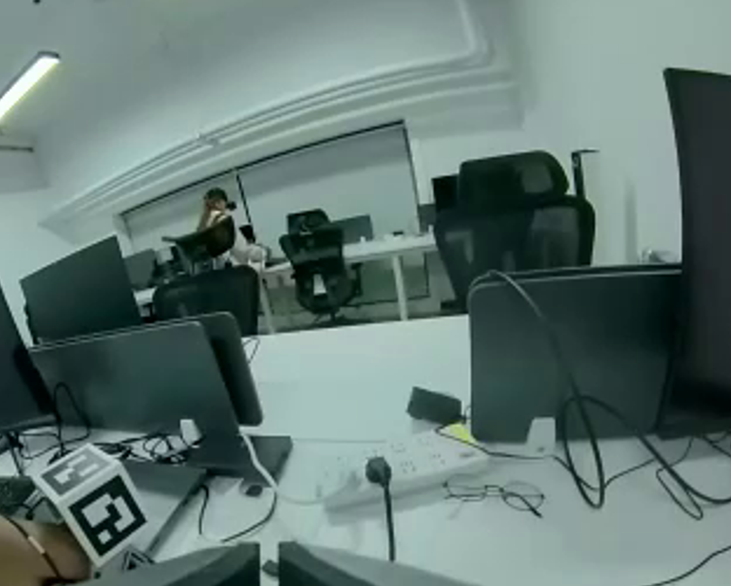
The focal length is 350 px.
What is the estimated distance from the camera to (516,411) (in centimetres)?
50.7

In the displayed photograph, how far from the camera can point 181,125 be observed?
3.427 m

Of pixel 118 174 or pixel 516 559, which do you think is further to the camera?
pixel 118 174

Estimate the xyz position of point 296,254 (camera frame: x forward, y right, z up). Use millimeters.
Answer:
(2897, -552, 326)

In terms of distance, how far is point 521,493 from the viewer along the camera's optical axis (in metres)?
0.431

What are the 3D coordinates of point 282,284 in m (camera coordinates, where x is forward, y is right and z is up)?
(3.875, -0.906, 0.108)

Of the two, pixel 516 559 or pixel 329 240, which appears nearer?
pixel 516 559

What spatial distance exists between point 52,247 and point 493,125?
537.7cm

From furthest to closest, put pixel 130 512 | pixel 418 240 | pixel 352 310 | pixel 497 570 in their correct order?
1. pixel 352 310
2. pixel 418 240
3. pixel 497 570
4. pixel 130 512

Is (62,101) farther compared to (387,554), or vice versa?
(62,101)

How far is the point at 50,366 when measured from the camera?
0.638 m

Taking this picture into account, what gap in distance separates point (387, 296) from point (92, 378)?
130.28 inches

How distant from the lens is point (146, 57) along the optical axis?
3190mm

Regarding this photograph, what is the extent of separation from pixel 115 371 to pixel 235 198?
3.564m

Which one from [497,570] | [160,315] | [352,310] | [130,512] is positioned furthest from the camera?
[352,310]

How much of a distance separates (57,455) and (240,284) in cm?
95.6

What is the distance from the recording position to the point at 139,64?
10.562 feet

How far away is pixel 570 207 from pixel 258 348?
3.740ft

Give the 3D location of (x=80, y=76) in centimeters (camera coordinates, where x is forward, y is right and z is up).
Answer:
(300.6, -294.8, 269.1)

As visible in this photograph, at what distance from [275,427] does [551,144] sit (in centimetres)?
287.9

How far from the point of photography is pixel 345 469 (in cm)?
46.9

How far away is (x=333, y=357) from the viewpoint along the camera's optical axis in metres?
0.976

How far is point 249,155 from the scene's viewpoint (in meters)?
3.631
